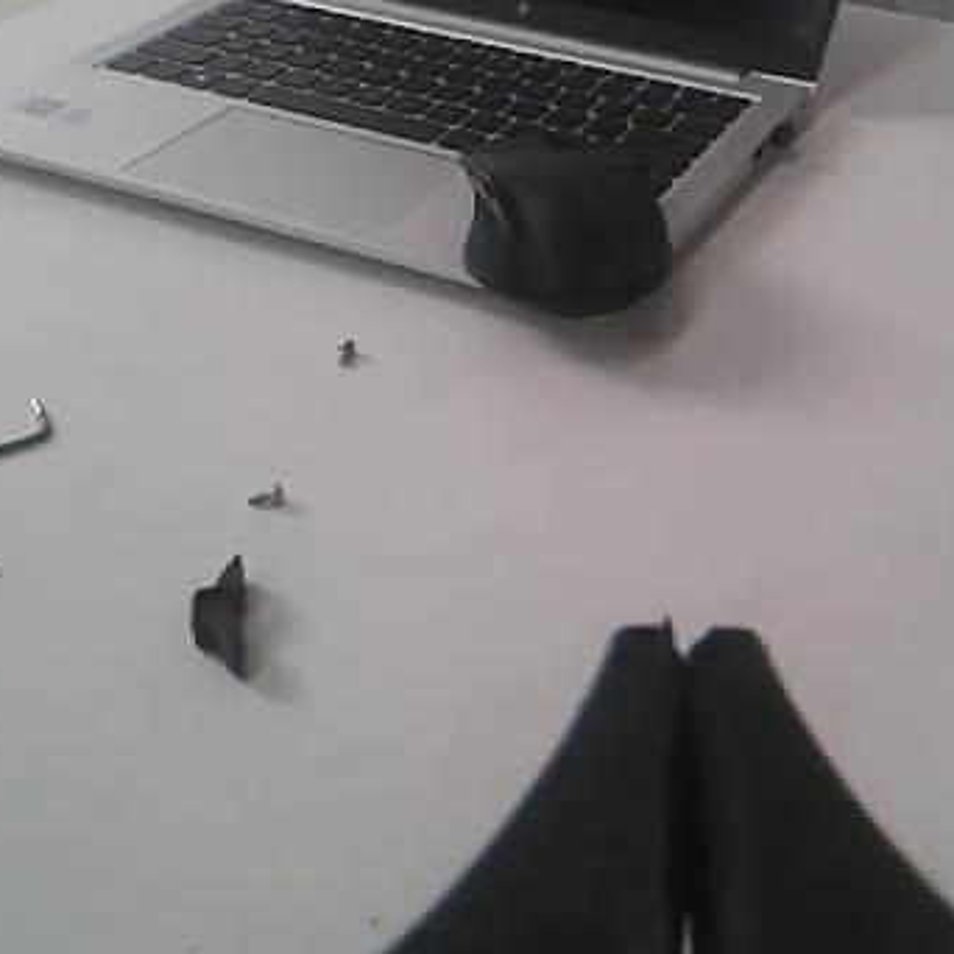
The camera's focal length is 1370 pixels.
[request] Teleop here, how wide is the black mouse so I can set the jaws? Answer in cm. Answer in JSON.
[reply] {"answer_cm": 6.4}
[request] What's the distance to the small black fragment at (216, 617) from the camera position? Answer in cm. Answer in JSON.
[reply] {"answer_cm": 33.8}
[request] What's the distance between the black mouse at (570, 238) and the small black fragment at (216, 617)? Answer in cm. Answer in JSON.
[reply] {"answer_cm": 16.5}
